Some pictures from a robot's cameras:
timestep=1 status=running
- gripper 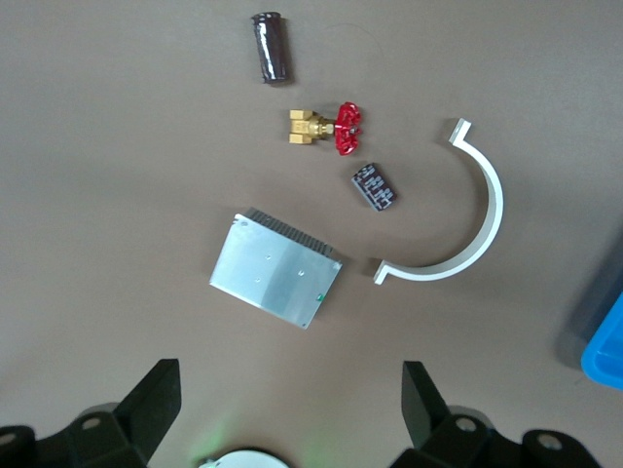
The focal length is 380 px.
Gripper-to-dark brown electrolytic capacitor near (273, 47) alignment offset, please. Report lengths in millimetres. 31 mm to the left and 231 mm up, then it's aligned.
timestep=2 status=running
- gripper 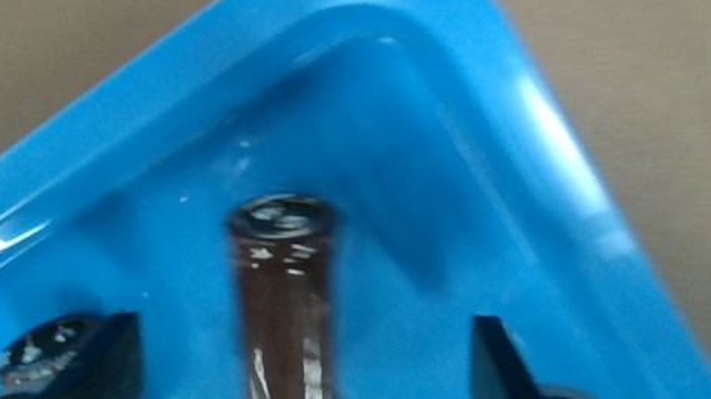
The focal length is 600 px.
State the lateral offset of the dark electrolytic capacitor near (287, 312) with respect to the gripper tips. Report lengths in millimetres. 4 mm to the left or so.
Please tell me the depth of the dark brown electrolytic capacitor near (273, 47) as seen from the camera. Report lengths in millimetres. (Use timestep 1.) The depth is 370 mm.
